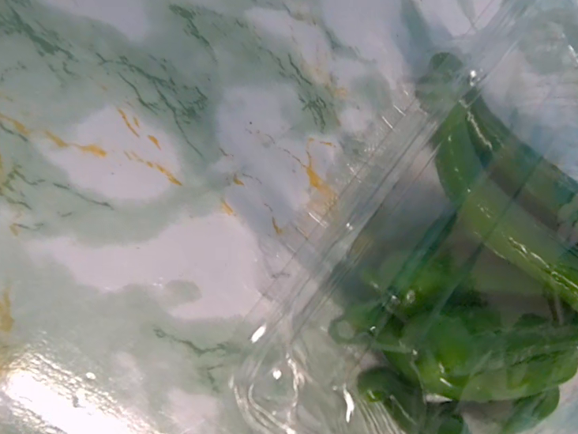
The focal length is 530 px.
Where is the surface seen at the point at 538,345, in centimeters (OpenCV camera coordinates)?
(9.1, 4.3, 18.3)

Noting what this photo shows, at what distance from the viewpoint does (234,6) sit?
0.532ft

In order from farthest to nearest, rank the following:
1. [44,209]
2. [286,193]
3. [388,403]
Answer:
[388,403] → [286,193] → [44,209]

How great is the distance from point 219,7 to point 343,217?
0.077 m

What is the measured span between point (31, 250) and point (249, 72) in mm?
80

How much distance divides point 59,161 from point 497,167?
0.142 meters

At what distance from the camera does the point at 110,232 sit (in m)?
0.167

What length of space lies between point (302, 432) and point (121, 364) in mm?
73

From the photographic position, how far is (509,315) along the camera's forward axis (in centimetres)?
18.1

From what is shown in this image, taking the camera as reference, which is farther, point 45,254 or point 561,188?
point 561,188

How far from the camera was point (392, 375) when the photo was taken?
0.665 feet

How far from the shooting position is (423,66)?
0.610 feet

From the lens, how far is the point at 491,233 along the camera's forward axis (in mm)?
179

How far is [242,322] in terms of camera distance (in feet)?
0.614

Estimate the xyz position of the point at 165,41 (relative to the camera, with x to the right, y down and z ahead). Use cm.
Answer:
(-3.5, -4.8, 15.9)

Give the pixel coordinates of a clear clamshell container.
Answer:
(292, 378)

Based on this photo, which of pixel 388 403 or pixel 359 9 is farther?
pixel 388 403

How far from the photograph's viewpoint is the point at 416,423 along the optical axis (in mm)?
204
